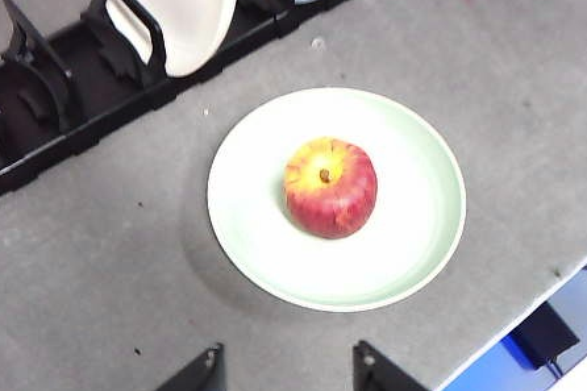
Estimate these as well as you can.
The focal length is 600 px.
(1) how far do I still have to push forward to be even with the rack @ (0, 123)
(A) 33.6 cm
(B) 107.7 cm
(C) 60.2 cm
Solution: A
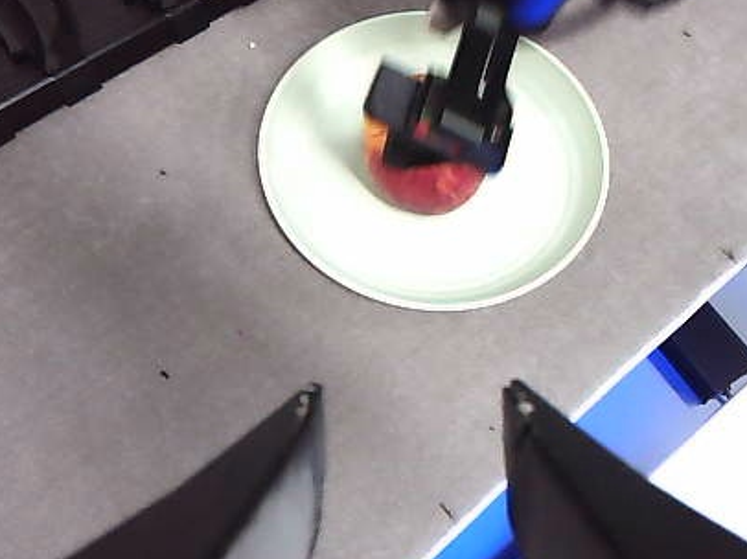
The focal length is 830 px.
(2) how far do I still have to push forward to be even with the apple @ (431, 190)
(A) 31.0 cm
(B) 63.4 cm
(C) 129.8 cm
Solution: A
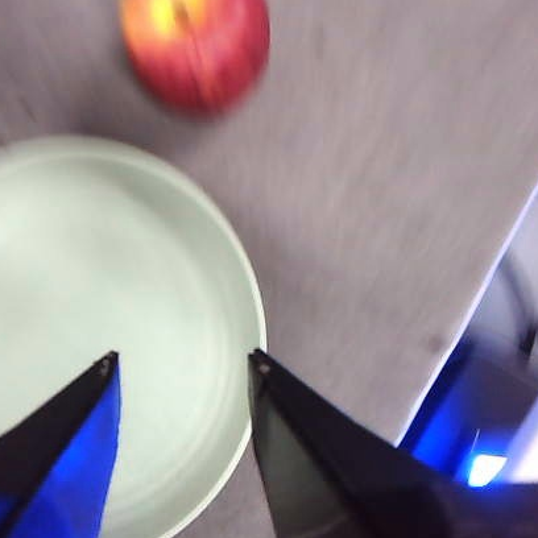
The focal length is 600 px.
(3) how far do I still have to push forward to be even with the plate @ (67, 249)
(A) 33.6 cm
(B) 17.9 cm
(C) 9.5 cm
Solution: B
